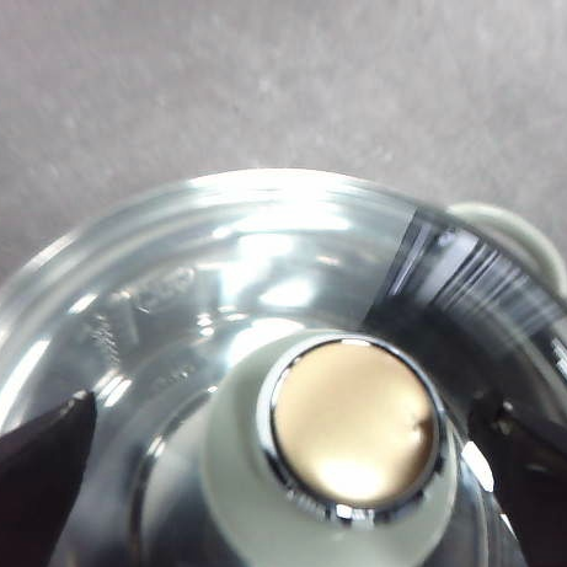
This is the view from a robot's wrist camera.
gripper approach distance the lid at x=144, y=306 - 99 millimeters
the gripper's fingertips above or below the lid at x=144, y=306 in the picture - below
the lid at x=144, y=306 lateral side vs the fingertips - left
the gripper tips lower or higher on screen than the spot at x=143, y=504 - higher
